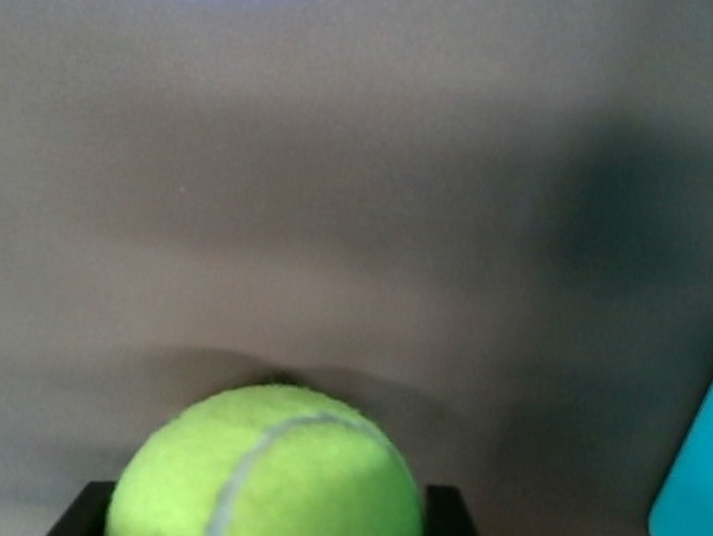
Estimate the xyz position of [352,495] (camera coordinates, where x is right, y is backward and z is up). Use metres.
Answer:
(-0.001, -0.126, -0.042)

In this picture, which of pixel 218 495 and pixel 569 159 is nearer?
pixel 218 495

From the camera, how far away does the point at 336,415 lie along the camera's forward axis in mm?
141

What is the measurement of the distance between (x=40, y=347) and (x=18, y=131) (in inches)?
2.13

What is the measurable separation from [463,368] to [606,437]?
1.97 inches

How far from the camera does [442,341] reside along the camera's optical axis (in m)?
0.173

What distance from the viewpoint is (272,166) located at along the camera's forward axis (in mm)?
149

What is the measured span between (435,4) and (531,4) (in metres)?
0.020

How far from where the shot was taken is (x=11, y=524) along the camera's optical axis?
18.6cm

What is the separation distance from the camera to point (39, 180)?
0.474 ft

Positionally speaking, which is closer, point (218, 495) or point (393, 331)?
point (218, 495)

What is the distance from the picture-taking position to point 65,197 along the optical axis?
0.482 ft

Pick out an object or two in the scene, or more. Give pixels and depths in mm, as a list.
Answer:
- tennis ball (265,535): 116 mm

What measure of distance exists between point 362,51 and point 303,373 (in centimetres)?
8.1

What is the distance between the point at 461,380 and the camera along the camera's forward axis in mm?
179

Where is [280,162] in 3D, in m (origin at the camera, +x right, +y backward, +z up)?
(-0.017, -0.149, 0.023)

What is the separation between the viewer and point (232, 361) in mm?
169
